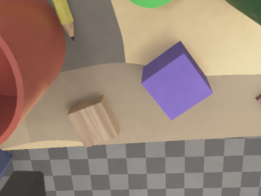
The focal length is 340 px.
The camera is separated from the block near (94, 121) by 9.1 inches.
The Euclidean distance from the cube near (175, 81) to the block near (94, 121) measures 2.6 inches.
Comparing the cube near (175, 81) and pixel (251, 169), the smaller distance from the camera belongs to the cube near (175, 81).
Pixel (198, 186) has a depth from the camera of 10.5 inches.
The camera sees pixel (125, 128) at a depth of 9.7 inches.
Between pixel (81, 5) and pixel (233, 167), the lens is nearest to pixel (81, 5).
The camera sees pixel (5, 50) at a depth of 5.8 inches.
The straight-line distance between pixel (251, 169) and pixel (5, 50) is 7.8 inches.
